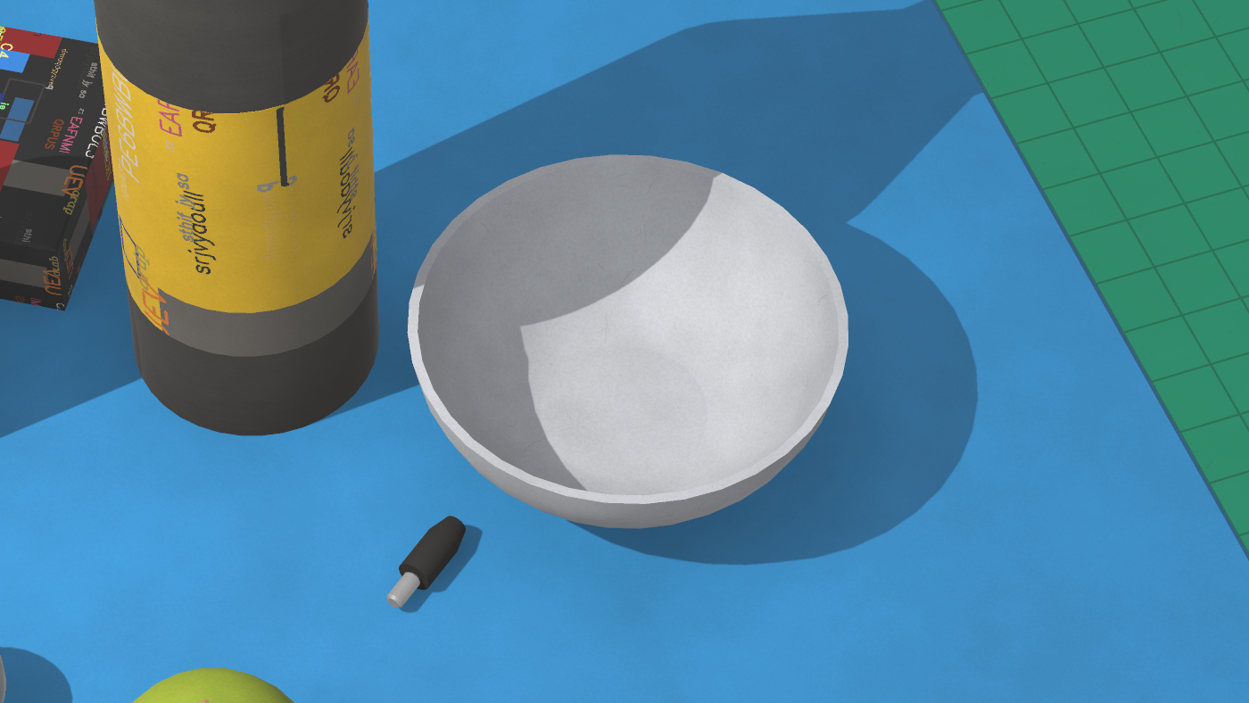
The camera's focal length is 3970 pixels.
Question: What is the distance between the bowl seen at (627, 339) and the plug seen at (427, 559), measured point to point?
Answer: 0.11m

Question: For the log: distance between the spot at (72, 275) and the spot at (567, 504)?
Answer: 0.19m

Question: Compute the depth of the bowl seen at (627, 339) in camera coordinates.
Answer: 1.23m

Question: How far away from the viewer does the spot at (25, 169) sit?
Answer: 1.23m

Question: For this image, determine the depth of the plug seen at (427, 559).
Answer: 1.17m

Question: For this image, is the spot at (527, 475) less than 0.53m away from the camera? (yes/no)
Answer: no

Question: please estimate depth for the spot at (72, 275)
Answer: 1.24m

